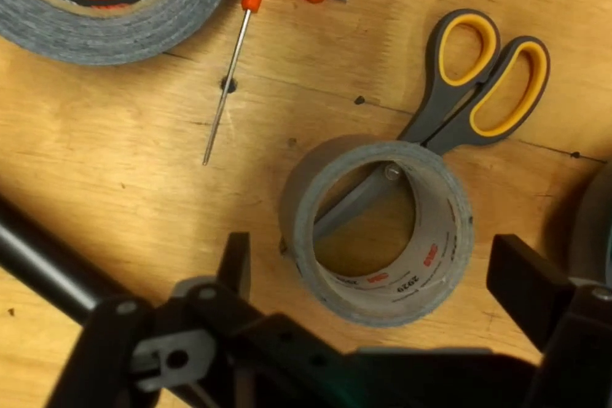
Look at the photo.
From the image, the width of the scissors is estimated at 6.8 centimetres.
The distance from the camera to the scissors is 27.0 centimetres.
